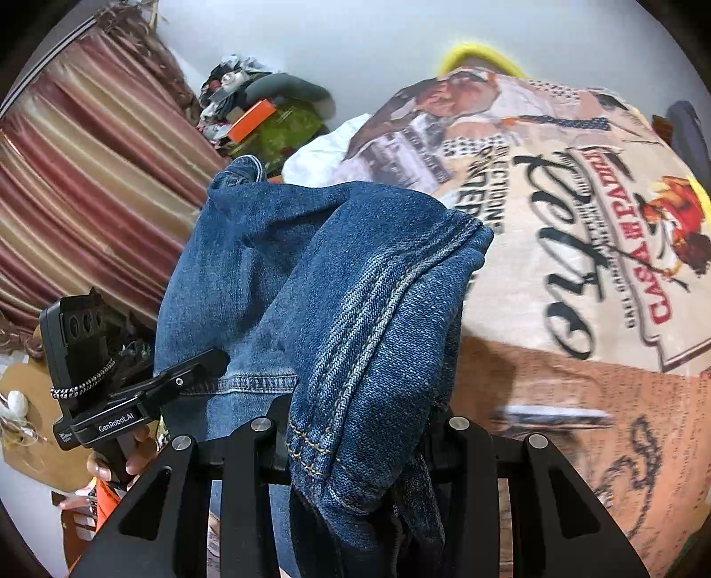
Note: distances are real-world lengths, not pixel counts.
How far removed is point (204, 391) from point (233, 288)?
0.07 meters

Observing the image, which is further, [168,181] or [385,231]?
[168,181]

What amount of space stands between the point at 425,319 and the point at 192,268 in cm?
18.4

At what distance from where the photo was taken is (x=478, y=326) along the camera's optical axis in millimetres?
257

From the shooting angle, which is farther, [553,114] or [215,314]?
[553,114]

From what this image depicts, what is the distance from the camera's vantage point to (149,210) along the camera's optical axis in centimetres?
126.0

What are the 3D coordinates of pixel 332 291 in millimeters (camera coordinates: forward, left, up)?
(93, 9, 3)

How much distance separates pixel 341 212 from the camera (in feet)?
0.40

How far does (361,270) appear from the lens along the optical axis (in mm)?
89

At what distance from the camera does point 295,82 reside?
1152mm

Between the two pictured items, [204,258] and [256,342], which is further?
[204,258]

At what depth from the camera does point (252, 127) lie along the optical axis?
1.17m

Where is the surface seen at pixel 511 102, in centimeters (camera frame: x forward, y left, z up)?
(37.3, -30.3, 39.1)

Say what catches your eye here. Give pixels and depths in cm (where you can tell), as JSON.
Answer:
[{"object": "printed blanket", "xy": [577, 222], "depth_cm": 22.2}, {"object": "orange box", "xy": [251, 120], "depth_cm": 113.9}, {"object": "striped curtain", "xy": [89, 178]}]

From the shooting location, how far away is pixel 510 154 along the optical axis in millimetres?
316

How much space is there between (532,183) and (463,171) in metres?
0.14

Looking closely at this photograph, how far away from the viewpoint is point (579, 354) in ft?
0.62

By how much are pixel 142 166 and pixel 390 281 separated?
195.5 centimetres
